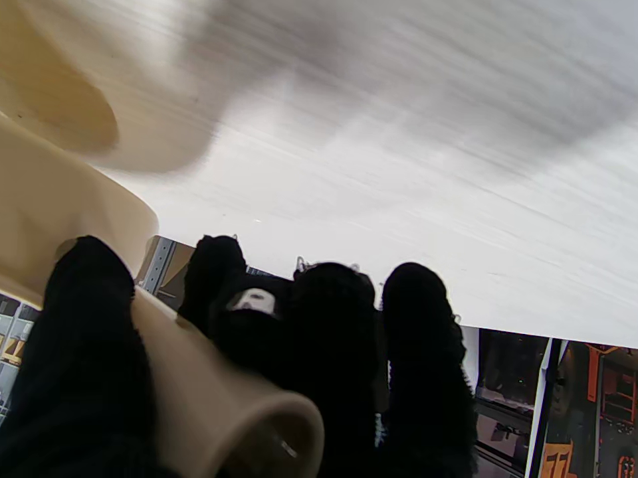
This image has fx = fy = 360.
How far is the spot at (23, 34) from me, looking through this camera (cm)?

13.6 cm

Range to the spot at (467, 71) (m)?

0.102 m

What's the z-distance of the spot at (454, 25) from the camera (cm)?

9.0 cm

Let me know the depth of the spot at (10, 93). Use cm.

19.7 cm

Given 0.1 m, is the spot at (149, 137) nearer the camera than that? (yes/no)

no

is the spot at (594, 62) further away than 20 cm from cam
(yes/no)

no

